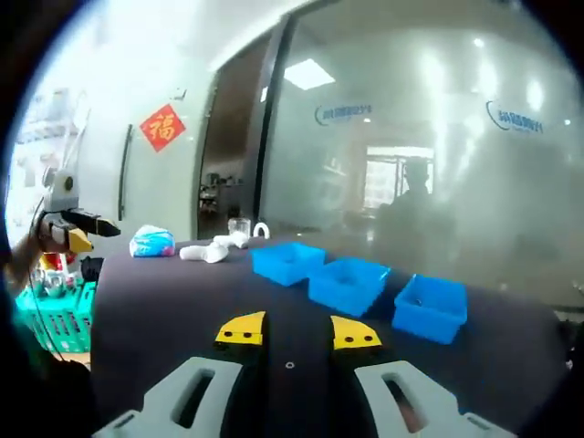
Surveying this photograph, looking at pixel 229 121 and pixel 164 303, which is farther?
pixel 229 121

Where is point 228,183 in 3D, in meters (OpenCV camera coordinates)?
(-0.547, -0.300, 1.342)

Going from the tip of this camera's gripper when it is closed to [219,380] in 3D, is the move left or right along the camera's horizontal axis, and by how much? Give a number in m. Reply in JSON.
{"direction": "left", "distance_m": 0.040}

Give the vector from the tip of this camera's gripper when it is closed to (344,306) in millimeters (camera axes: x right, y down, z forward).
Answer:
(58, 80, 166)

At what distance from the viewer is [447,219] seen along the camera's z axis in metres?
0.430

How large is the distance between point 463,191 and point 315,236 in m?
0.546

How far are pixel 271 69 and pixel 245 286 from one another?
1.080m

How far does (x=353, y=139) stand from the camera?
0.605 metres

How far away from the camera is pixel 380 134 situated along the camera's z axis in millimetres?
540

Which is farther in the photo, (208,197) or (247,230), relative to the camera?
(208,197)

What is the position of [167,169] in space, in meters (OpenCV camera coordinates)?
(-1.137, -0.464, 1.292)

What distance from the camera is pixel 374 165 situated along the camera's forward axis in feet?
1.859

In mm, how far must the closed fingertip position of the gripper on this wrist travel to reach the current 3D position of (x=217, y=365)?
86

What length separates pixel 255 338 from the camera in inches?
3.03

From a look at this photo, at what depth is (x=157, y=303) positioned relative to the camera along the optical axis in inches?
8.99

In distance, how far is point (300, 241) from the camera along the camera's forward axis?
0.790 m

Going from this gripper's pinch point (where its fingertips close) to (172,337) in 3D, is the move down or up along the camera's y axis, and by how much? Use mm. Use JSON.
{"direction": "down", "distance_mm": 88}

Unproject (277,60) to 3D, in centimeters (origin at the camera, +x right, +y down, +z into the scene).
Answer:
(-14.0, -93.4, 80.2)

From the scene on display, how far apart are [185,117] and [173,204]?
2.593ft

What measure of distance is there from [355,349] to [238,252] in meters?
0.550

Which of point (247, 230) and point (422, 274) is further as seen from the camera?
point (247, 230)

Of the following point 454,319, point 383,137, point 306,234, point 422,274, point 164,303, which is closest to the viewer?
point 454,319

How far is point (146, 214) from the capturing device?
1219 millimetres

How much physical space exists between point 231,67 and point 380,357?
203.2cm

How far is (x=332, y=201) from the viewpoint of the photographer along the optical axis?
2.234 ft

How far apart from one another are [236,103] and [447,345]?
162.7 cm

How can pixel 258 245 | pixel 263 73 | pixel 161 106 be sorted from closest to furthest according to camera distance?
pixel 258 245 < pixel 263 73 < pixel 161 106
